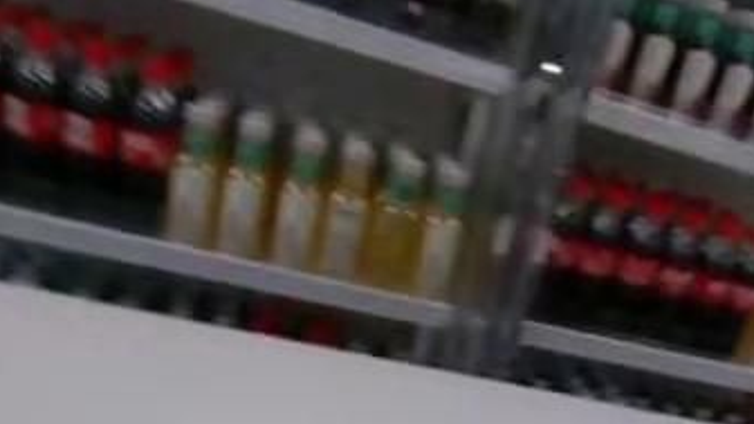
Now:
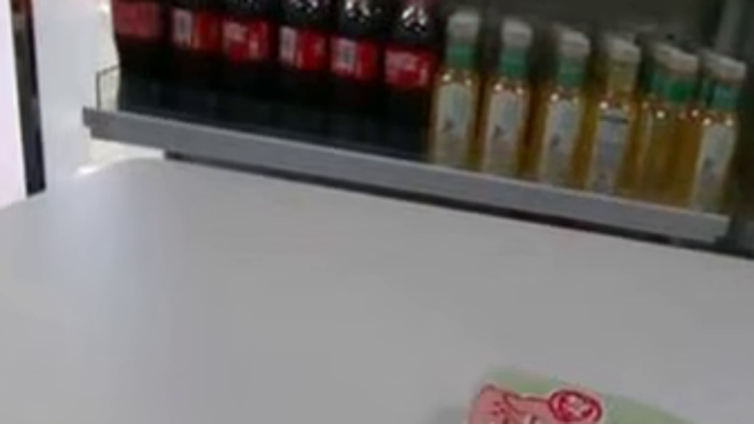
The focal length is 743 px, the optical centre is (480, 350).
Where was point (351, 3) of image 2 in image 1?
[86, 80]
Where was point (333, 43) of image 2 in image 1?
[64, 117]
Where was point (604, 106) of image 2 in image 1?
[340, 200]
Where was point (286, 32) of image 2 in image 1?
[10, 101]
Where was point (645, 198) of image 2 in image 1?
[375, 285]
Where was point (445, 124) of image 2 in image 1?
[182, 205]
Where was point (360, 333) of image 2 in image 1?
out of view
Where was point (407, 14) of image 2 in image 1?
[143, 98]
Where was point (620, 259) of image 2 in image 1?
[270, 358]
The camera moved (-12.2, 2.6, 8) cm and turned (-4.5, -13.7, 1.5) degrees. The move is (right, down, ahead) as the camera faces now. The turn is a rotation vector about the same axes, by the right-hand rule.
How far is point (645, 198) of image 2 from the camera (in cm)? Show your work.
Match in image 1: (375, 285)
Lens distortion: small
Corrected for the turn = (375, 285) rotated by (4.5, 13.7, -1.5) degrees = (551, 226)
Parallax in x = 551 - 645 = -94 px
Pixels from centre = 551 - 480 = 71 px
Depth = (focal length × move right - pixels from centre × move ahead) / parallax = (743 × (-12.2) - 71 × 8) / (-94) = (-9064.6 - 568) / (-94) = -9632.6 / (-94) = 102.5 cm
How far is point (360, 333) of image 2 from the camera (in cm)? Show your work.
Match in image 1: out of view, so can't triangulate
Depth ≈ 35.1 cm
